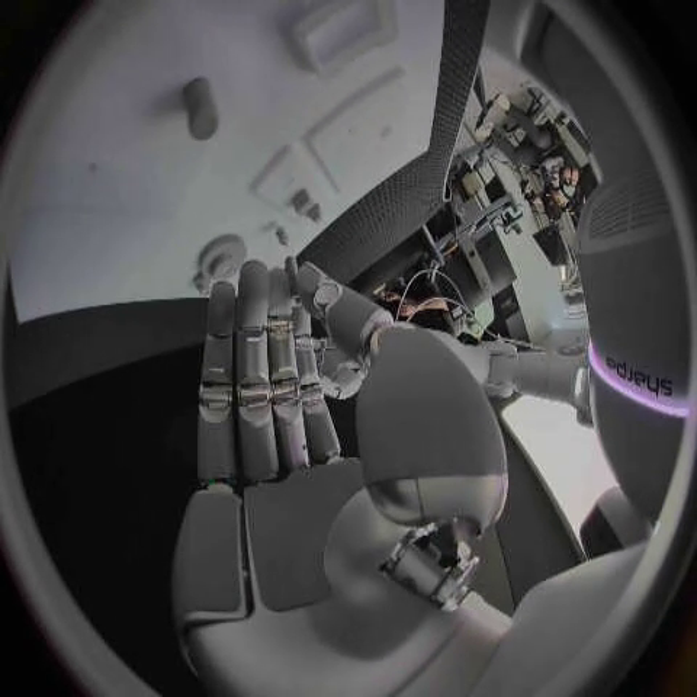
(1) How far do you reckon the spot located at [221, 260] is from point [174, 355] (inches)? A rough figure will do. Answer in JSON.
Solution: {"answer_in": 10}
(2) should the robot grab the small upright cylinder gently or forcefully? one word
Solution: gently
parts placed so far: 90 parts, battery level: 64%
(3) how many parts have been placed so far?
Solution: 90 parts
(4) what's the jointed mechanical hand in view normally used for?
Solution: it's used for gripping and moving objects, much like a human hand.
(5) Estimate how far from the lens the spot located at [221, 260] is. (in inches) A rough figure will do. Answer in JSON.
Solution: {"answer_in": 8}
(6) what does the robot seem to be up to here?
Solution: it seems to be getting ready to handle the small parts laid out on the white table.
